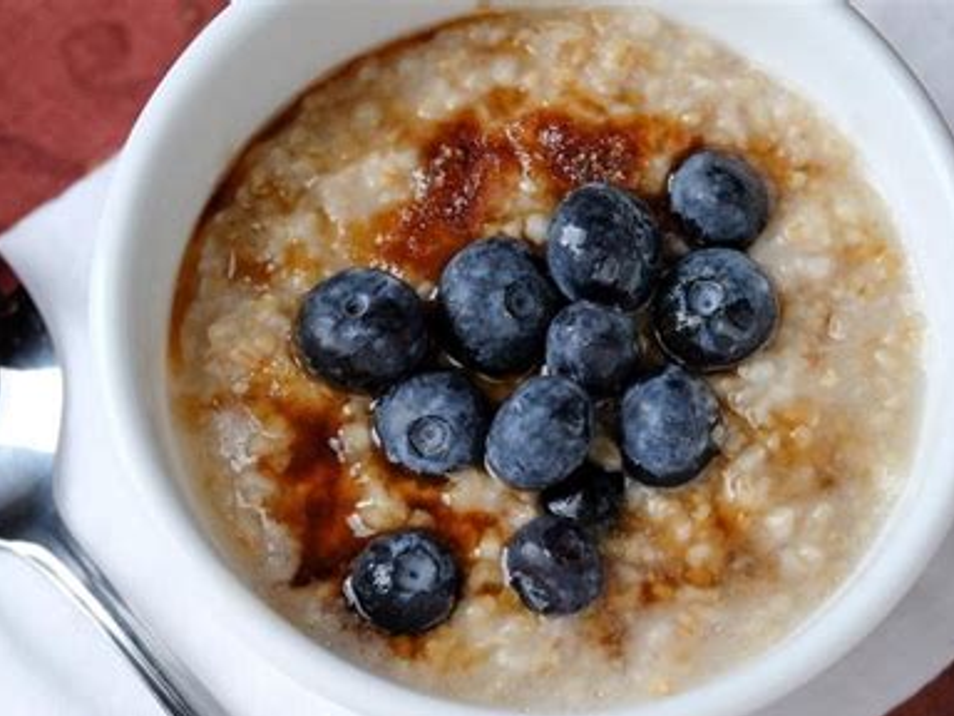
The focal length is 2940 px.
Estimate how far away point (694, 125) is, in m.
0.33
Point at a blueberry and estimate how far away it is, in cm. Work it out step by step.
Location: (498, 307)
Opposite edges: (490, 237), (503, 374)
Size in the image = √((503 - 490)² + (374 - 237)²) = 138 px
Real size ≈ 1.5 cm
Depth = focal length · real size / size in the image = 2940 · 1.5 / 138 = 32.0 cm
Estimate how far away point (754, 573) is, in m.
0.32
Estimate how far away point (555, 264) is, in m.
0.32
